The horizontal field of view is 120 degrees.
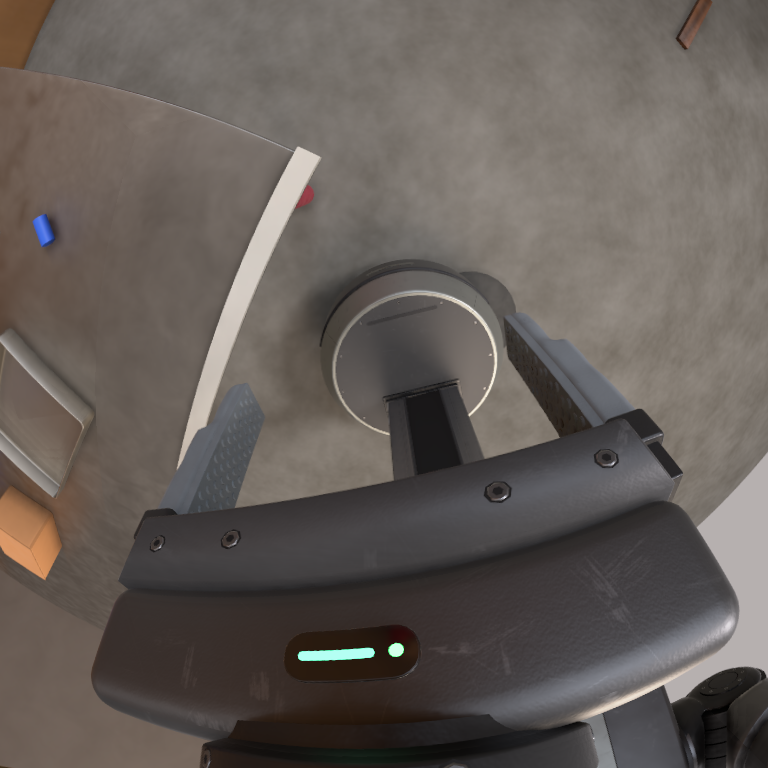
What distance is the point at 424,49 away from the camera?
0.755m

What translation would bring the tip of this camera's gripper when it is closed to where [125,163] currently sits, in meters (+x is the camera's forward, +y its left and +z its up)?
(0.107, 0.258, 0.217)

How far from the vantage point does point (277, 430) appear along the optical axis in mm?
1442

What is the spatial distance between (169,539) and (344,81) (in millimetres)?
1174

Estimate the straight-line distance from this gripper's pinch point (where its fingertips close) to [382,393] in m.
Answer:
0.913

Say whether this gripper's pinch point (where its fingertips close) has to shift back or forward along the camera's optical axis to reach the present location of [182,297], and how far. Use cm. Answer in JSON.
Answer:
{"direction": "forward", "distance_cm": 18.9}

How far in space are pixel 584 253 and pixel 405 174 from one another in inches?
26.52

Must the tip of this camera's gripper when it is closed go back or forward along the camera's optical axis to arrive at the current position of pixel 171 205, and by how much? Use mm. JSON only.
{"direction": "forward", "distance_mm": 138}

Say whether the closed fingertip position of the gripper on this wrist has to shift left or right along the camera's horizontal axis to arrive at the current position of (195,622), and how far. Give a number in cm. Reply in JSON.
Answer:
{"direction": "left", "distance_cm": 2.8}

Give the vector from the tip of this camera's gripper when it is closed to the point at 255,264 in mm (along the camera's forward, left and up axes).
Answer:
(174, 120, 109)

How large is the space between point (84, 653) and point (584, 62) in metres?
4.098

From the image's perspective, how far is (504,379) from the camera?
1.360 meters

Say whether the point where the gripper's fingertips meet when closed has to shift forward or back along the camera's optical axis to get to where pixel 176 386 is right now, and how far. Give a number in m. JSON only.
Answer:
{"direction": "forward", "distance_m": 0.246}

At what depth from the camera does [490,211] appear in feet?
3.388

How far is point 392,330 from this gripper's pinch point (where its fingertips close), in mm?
822

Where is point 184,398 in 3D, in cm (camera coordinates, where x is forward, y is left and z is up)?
(40.8, 24.6, -1.8)

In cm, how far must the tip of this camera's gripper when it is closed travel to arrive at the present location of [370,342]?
83.4

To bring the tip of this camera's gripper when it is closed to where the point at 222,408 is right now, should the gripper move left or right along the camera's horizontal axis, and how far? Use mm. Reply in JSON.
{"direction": "left", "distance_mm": 61}

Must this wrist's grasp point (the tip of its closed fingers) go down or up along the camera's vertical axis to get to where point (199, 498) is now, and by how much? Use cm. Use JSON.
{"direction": "down", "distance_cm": 4.1}

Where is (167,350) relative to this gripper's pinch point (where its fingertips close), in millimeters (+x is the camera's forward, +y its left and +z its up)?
(220, 247, 32)
